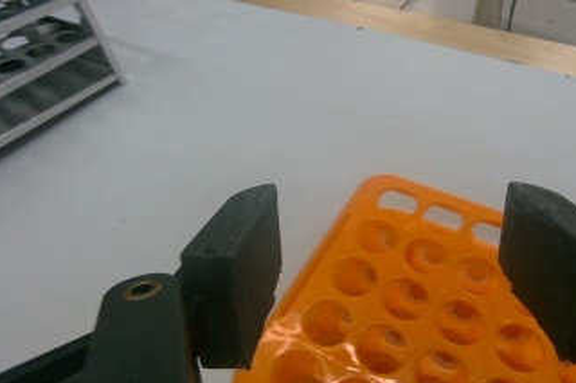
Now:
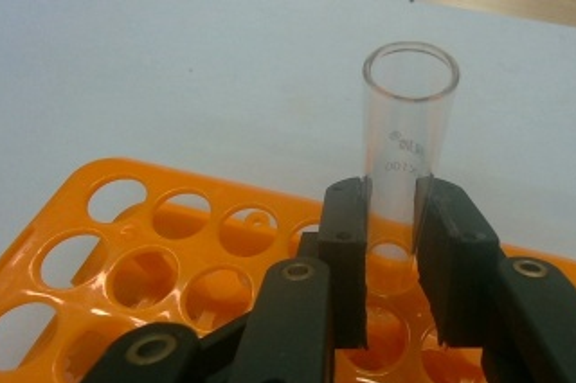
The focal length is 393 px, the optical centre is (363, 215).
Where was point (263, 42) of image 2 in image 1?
[446, 100]
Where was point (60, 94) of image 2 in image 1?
[301, 124]
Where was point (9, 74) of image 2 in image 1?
[267, 107]
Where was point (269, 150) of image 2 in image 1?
[458, 184]
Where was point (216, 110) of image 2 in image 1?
[415, 149]
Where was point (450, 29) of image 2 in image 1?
out of view
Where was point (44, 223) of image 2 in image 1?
[355, 211]
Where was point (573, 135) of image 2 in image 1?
out of view
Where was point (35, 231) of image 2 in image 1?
[351, 215]
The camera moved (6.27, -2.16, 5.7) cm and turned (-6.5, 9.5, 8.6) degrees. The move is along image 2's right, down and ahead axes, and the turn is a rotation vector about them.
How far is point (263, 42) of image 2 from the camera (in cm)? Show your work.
In image 1: (446, 100)
Lens distortion: small
With the camera's turn undone = (446, 100) rotated by (6.5, -9.5, -8.6) degrees = (360, 46)
Parallax in x = 360 − 263 = 97 px
Pixels from centre = 360 − 363 = -3 px
Depth = (focal length × move right − pixels from centre × move ahead) ÷ parallax = (393 × 6.27 − (-3) × 5.7) ÷ 97 = (2464.11 − (-17.1)) ÷ 97 = 2481.21 ÷ 97 = 25.6 cm
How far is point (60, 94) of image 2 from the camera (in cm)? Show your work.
In image 1: (301, 124)
Lens distortion: small
With the camera's turn undone = (301, 124) rotated by (6.5, -9.5, -8.6) degrees = (211, 87)
Parallax in x = 211 − 60 = 151 px
Pixels from centre = 211 − 363 = -152 px
Depth = (focal length × move right − pixels from centre × move ahead) ÷ parallax = (393 × 6.27 − (-152) × 5.7) ÷ 151 = (2464.11 − (-866.4)) ÷ 151 = 3330.51 ÷ 151 = 22.1 cm
